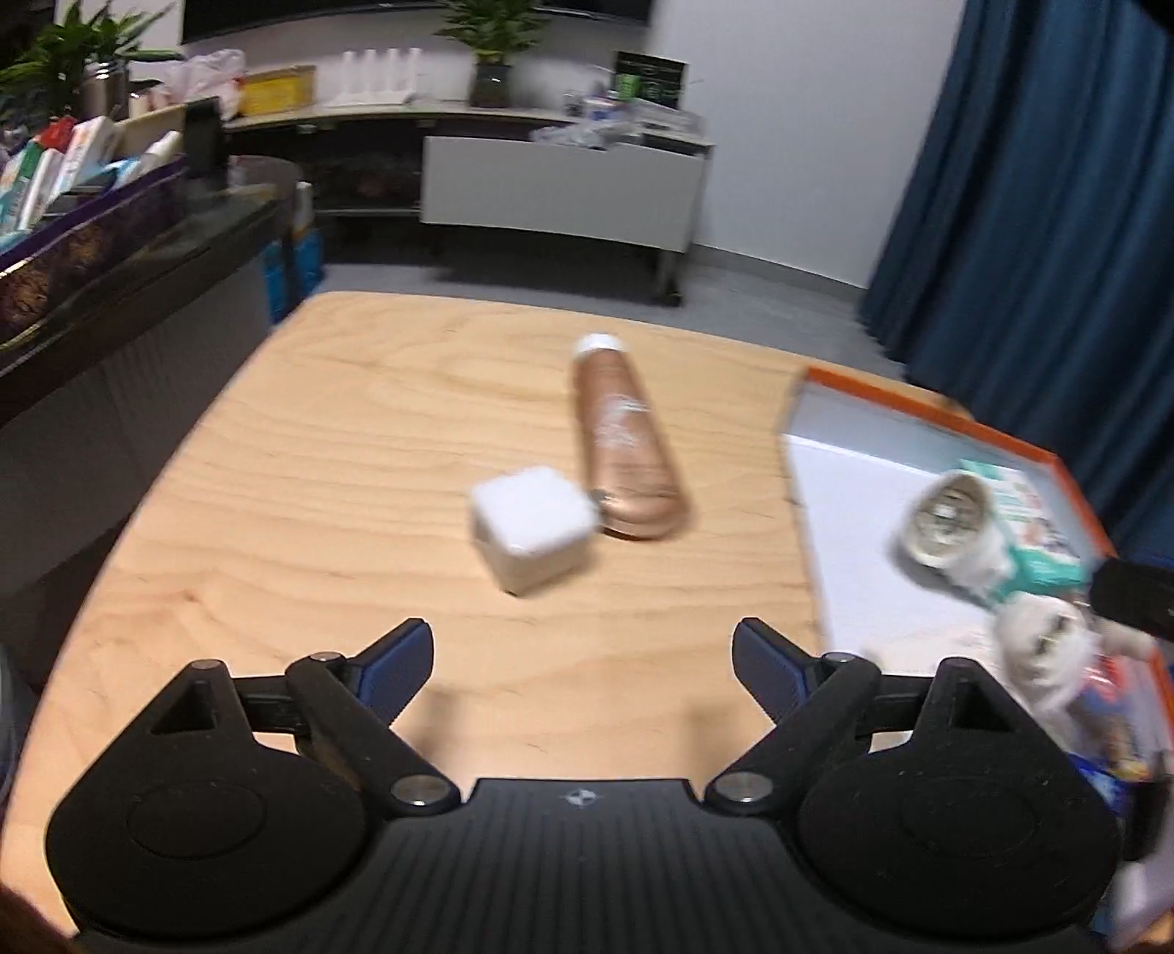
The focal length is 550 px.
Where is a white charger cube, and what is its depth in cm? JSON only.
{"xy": [530, 528], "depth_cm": 19.9}
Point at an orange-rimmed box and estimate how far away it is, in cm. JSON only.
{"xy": [943, 417], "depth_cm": 29.3}
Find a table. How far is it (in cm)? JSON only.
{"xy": [308, 470], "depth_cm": 23.8}
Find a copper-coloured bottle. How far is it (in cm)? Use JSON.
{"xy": [627, 440], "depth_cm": 25.7}
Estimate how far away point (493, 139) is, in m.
1.01
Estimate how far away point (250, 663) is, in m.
0.17
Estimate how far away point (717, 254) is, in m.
1.59
